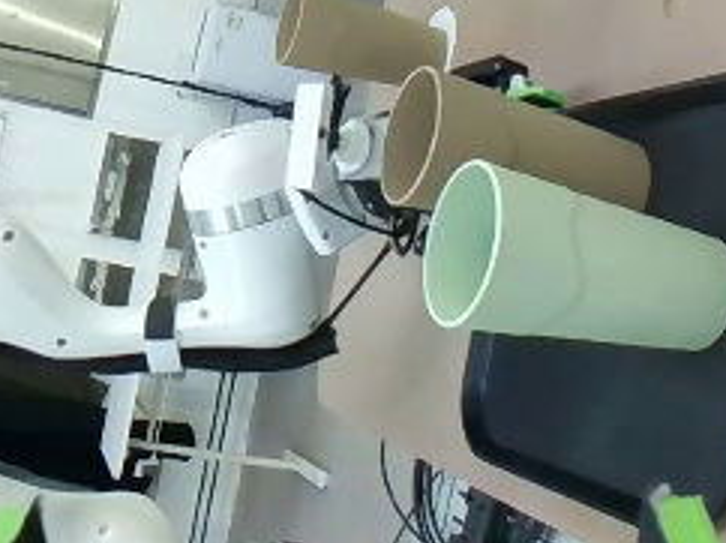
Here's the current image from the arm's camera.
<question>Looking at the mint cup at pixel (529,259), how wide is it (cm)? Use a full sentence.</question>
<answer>The mint cup at pixel (529,259) measures 7.4 centimeters across.</answer>
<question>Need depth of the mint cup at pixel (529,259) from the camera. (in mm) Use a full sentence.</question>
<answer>The distance between the lens and the mint cup at pixel (529,259) is 510 millimeters.</answer>
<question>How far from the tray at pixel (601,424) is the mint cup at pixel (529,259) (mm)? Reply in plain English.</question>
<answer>Straight-line distance, the mint cup at pixel (529,259) to the tray at pixel (601,424): 210 millimeters.</answer>
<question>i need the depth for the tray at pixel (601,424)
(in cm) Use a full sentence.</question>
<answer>The range from the camera to the tray at pixel (601,424) is 66.4 centimeters.</answer>
